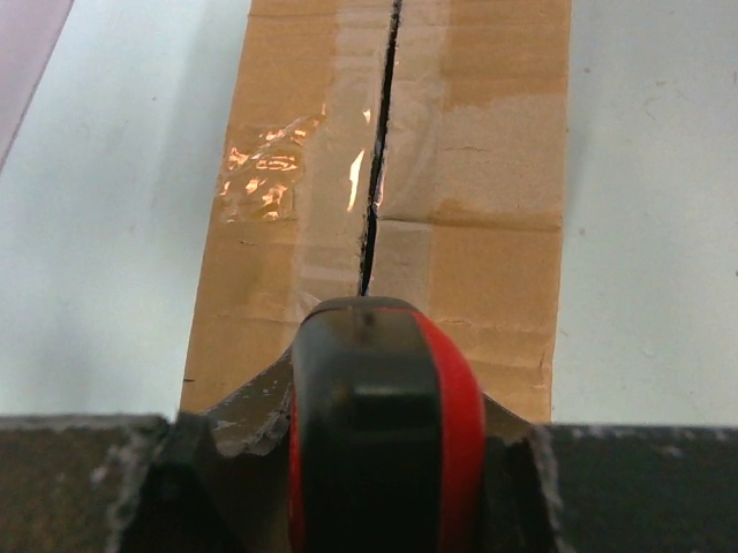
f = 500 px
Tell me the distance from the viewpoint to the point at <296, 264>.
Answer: It's 0.185 m away.
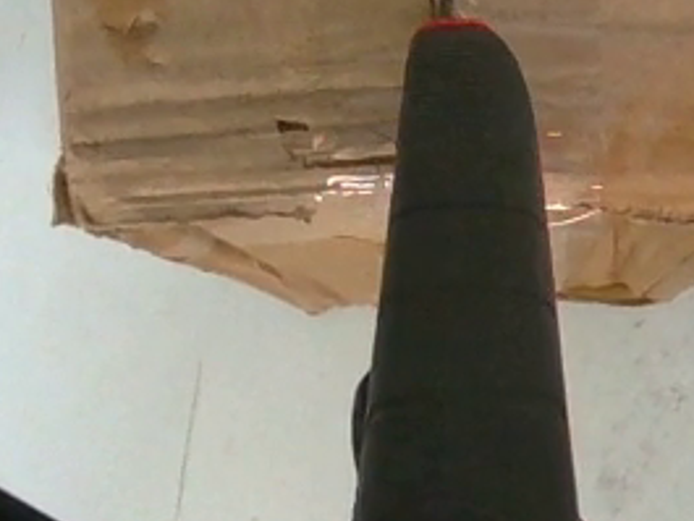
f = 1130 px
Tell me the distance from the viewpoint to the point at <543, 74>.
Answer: It's 0.183 m away.
